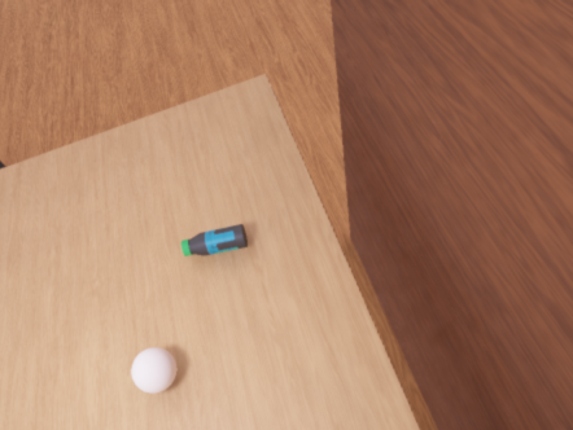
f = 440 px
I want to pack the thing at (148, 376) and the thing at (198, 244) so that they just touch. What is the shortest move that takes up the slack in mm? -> roughly 177 millimeters
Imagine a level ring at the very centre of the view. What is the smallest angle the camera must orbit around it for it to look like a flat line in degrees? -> roughly 53 deg
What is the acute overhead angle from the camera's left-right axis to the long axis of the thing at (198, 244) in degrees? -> roughly 8 deg
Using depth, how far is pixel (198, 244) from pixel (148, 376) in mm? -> roughly 240 millimeters
